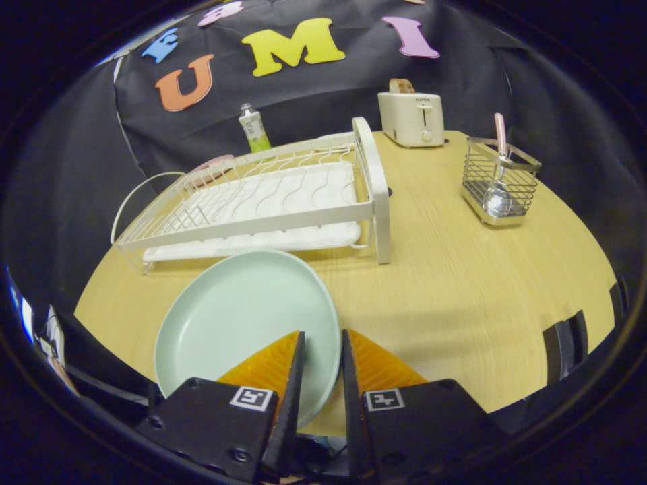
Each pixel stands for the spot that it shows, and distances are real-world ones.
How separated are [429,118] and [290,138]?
1.813 feet

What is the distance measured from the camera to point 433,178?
359 millimetres

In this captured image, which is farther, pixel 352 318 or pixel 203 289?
pixel 203 289

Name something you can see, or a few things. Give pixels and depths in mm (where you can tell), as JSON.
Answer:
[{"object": "bench", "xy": [465, 297], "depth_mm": 171}, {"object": "toaster", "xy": [411, 118], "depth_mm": 393}, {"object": "plate", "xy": [242, 316]}, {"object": "bottle", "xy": [253, 127], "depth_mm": 497}]

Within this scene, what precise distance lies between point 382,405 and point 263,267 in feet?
0.596

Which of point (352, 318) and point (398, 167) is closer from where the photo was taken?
point (352, 318)

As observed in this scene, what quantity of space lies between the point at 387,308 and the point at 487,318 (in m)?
0.101

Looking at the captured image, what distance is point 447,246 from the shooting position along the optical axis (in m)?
0.231

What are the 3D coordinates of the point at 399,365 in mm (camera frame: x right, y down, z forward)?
(40, 74, 92)

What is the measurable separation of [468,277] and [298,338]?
181 millimetres

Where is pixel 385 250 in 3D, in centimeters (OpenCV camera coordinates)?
(6.2, 1.0, 21.4)

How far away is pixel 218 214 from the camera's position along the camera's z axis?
35.8 centimetres

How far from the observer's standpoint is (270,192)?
0.387 meters

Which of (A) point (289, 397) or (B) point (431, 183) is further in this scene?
(B) point (431, 183)

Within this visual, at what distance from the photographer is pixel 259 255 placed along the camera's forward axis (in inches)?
8.28

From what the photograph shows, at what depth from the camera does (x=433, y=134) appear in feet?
1.336

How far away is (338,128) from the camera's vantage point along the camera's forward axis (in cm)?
72.3

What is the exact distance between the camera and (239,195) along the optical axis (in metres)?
0.402
